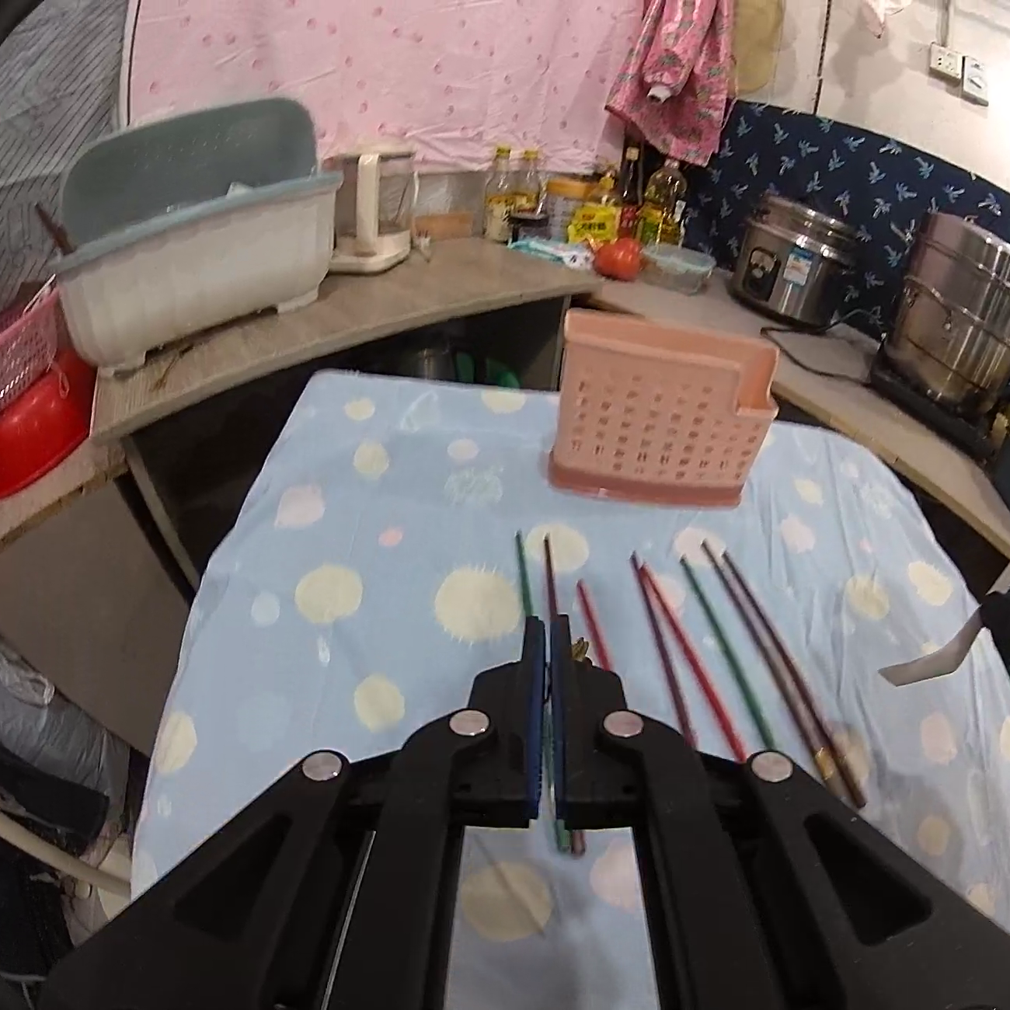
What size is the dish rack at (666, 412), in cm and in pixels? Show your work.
Physical span ≈ 15.9 cm
Edges: (654, 503), (676, 327)
Apparent span = √((676 - 654)² + (503 - 327)²) = 177 px
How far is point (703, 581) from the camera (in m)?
0.366
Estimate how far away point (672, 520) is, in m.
0.416
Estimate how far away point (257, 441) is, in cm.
77.2
